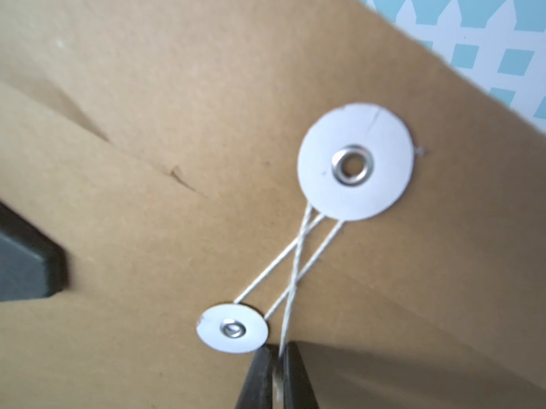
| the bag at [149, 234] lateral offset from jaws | Left 0.037m |
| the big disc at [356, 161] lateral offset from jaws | Right 0.017m |
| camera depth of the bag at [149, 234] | 0.075m |
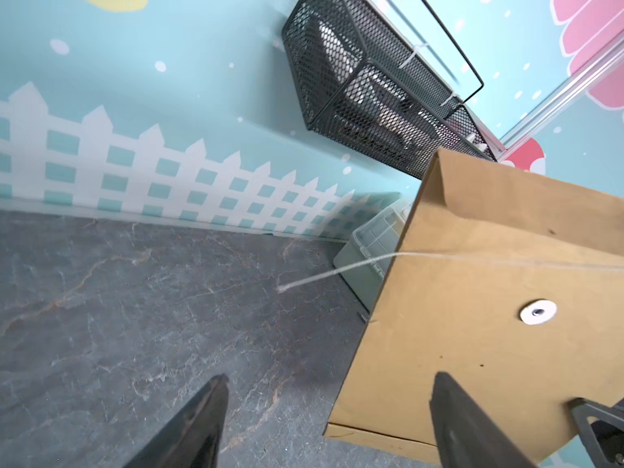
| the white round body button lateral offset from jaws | Right 0.150m |
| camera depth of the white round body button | 0.196m |
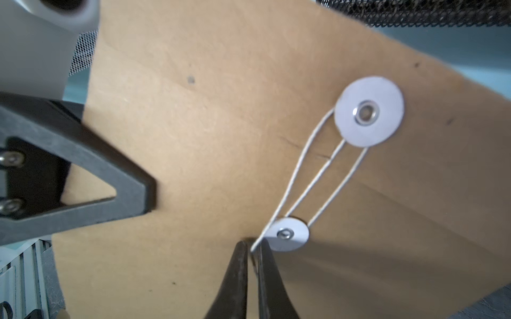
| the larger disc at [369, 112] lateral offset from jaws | Right 0.043m |
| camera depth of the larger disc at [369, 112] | 0.065m |
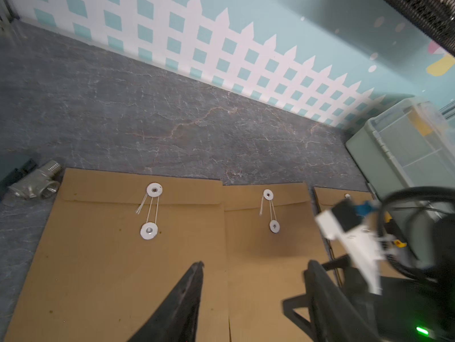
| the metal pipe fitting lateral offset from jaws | Left 0.306m |
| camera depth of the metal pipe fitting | 0.269m |
